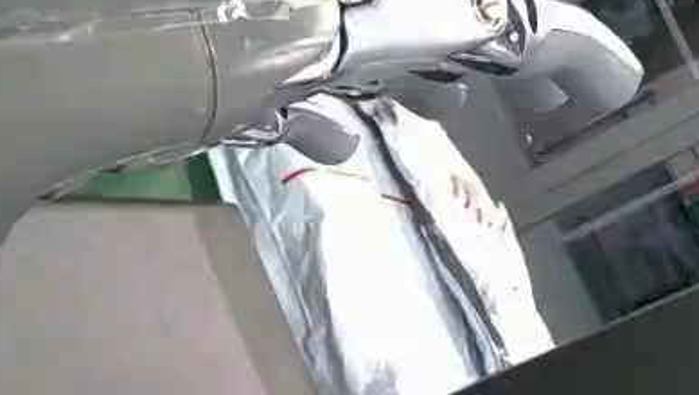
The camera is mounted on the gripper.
Query: What distance is there between the surface at <148, 257> and the surface at <184, 250>?
Result: It's about 2.5cm.
Query: If I'm looking through this camera, how far away is the surface at <266, 237>?
Result: Somewhere near 45.1cm.
Query: How far is the surface at <437, 200> away from the surface at <266, 237>?
Result: 14.1cm or so.
Query: Along the viewing direction, how far away is the surface at <96, 234>?
Result: 33.7cm from the camera.
Query: How distant is the surface at <164, 280> from the surface at <683, 358>?
Result: ~22.4cm
Query: Pick the farther one: the surface at <683, 358> or the surface at <184, 250>.
Result: The surface at <184, 250> is farther.
